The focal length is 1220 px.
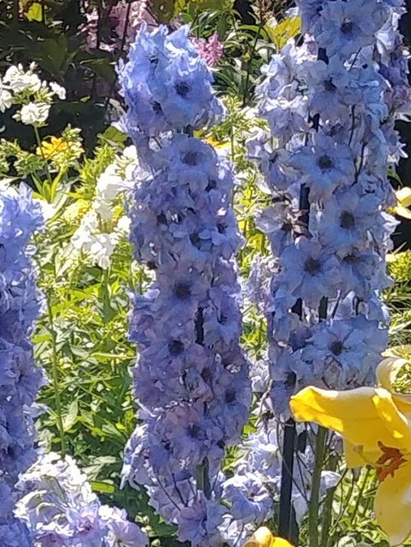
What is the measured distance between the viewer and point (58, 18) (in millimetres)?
5325

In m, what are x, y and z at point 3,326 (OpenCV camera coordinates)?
(-0.27, 0.07, 1.64)

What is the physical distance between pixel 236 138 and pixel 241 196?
21 centimetres

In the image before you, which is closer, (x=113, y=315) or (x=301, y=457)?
(x=301, y=457)

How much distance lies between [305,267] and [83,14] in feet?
13.3

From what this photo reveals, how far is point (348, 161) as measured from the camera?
152 cm

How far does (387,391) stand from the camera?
1.09 m

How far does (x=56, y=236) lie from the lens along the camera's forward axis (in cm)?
299

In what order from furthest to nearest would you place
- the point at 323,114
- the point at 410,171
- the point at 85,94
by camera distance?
the point at 410,171
the point at 85,94
the point at 323,114

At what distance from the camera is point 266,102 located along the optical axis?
1.55 meters

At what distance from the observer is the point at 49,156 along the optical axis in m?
3.38

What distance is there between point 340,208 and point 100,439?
1369 mm

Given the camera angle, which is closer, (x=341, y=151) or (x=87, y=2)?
(x=341, y=151)

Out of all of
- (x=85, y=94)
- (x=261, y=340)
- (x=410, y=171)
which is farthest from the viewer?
(x=410, y=171)

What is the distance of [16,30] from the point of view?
5.01m

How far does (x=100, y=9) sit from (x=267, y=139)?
3788 mm

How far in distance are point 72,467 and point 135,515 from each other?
611mm

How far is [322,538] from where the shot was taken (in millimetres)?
1715

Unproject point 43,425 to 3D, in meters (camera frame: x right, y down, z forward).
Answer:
(-0.36, 0.33, 2.66)

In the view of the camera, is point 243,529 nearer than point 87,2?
Yes

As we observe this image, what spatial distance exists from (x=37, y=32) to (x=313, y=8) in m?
3.67

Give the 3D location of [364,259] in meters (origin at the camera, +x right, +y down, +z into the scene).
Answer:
(0.20, -0.02, 1.55)

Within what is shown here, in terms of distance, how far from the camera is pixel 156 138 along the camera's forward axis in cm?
154
